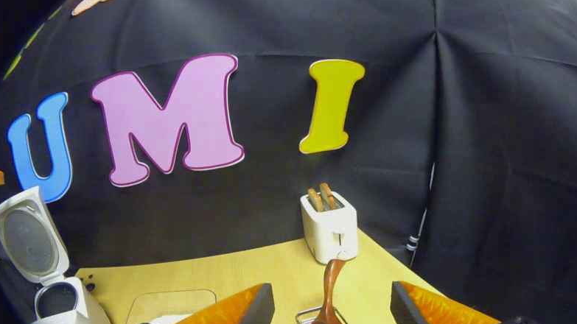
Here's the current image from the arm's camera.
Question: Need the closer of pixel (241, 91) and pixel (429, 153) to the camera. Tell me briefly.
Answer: Going with pixel (241, 91).

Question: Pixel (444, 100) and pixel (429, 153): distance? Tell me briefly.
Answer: approx 8.2 inches

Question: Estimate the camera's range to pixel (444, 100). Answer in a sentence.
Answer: I'd estimate 23.2 inches.

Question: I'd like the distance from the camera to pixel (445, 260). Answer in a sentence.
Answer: It's 23.0 inches away.

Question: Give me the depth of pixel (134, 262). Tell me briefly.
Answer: About 23.8 inches.

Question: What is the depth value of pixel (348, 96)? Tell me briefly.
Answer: 24.5 inches, roughly.

